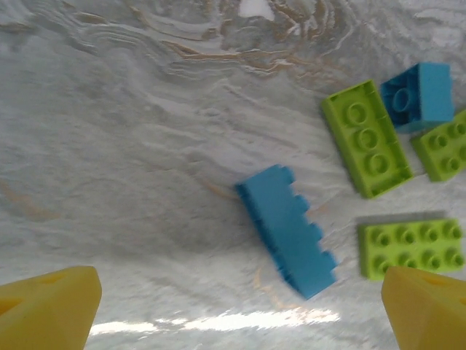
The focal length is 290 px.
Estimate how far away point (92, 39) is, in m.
0.15
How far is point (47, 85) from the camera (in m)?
0.15
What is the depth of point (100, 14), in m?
0.16
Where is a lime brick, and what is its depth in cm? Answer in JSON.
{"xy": [362, 130], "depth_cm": 16.2}
